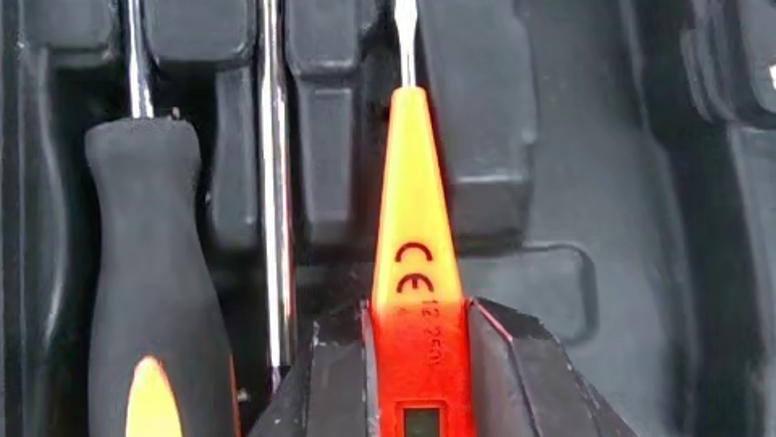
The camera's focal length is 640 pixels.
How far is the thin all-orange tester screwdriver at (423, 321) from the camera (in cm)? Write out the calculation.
True size ≈ 1.4 cm
Opposite edges: (370, 323), (466, 321)
Apparent size = √((466 − 370)² + (323 − 321)²) = 96 px
Depth = focal length × true size / apparent size = 640 × 1.4 / 96 = 9.3 cm
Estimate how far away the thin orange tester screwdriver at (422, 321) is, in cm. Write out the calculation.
True size ≈ 1.4 cm
Opposite edges: (372, 323), (466, 321)
Apparent size = √((466 − 372)² + (323 − 321)²) = 94 px
Depth = focal length × true size / apparent size = 640 × 1.4 / 94 = 9.5 cm
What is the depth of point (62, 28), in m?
0.10
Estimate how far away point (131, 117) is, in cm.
10.2
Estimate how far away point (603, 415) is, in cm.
7.0
